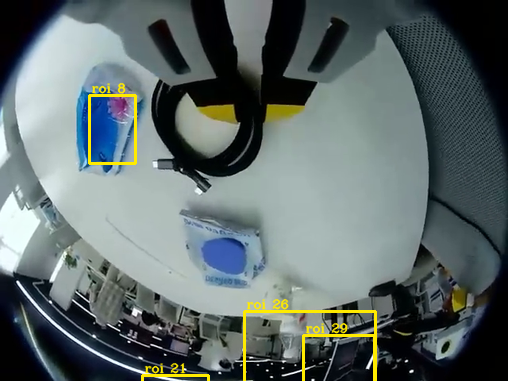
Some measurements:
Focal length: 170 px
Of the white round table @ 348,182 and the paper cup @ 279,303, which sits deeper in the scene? The paper cup
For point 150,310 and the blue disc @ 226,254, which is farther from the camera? Point 150,310
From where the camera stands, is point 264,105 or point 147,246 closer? Point 264,105
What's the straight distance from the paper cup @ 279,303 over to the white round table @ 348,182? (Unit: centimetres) Approx. 24.5 cm
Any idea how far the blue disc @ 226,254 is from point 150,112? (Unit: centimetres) Approx. 22.0 cm
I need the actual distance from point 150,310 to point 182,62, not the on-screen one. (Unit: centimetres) Approx. 233.8 cm
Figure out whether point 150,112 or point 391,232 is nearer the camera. Point 150,112
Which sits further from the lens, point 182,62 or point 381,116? Point 381,116
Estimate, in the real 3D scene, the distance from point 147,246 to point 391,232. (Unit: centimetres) Approx. 48.5 cm
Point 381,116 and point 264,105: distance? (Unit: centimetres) Approx. 11.2 cm
